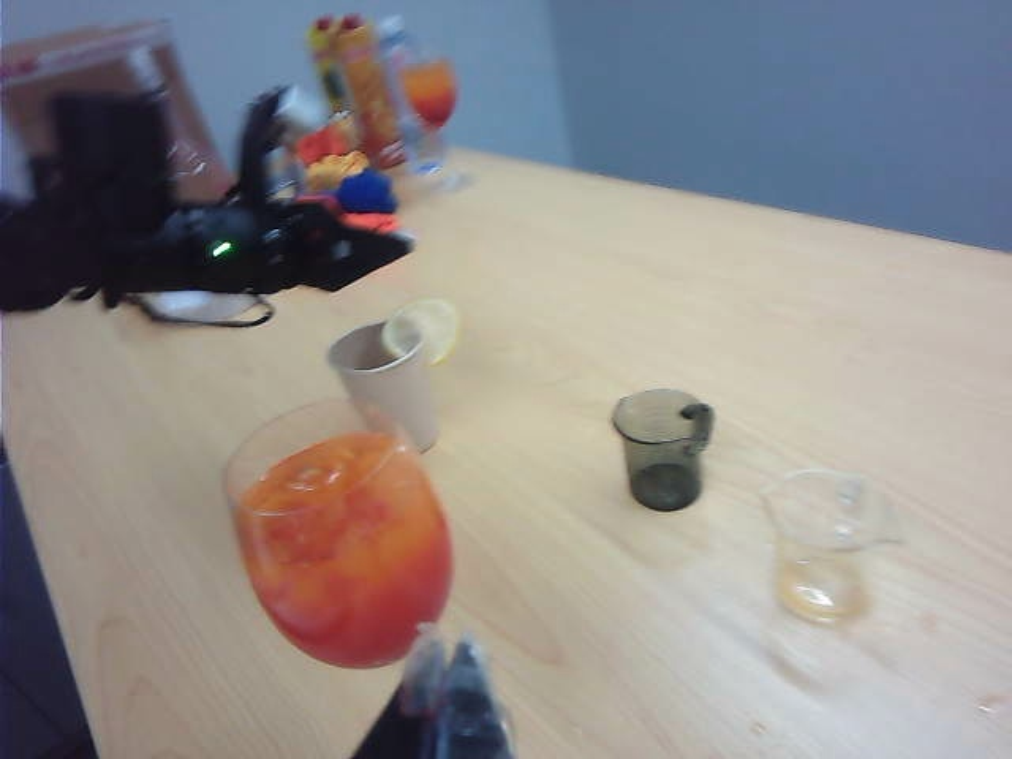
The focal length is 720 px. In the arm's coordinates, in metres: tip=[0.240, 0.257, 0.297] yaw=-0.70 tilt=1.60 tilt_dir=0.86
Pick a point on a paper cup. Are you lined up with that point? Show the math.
Paper cup: pixel (388, 386)
Going straight down, the gripper lands: below the picture
Offset right in the picture ≈ -0.118 m
Offset up in the picture ≈ 0.383 m
Picture right, in the arm's axes = (cos(yaw), sin(yaw)) = (cos(-0.70), sin(-0.70)) = (0.765, -0.644)
Picture up, in the arm's axes = (-sin(yaw), cos(yaw)) = (0.644, 0.765)
Move = offset right × picture right + offset up × picture up = -0.118 × (0.765, -0.644) + 0.383 × (0.644, 0.765) = (0.156, 0.369) m
Target = tip + move = (0.240, 0.257) + (0.156, 0.369) = (0.396, 0.626) m
Distance to move = √(0.156² + 0.369²) = 0.401 m
Lined up (within 0.02 m)? 0.401 ≥ 0.02, so no
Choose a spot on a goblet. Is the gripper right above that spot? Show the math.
Goblet: pixel (342, 539)
Going straight down, the gripper lands: below the picture
Offset right in the picture ≈ -0.065 m
Offset up in the picture ≈ 0.117 m
Picture right, in the arm's axes = (cos(yaw), sin(yaw)) = (cos(-0.70), sin(-0.70)) = (0.765, -0.644)
Picture up, in the arm's axes = (-sin(yaw), cos(yaw)) = (0.644, 0.765)
Move = offset right × picture right + offset up × picture up = -0.065 × (0.765, -0.644) + 0.117 × (0.644, 0.765) = (0.026, 0.131) m
Target = tip + move = (0.240, 0.257) + (0.026, 0.131) = (0.266, 0.388) m
Distance to move = √(0.026² + 0.131²) = 0.134 m
Lined up (within 0.02 m)? 0.134 ≥ 0.02, so no
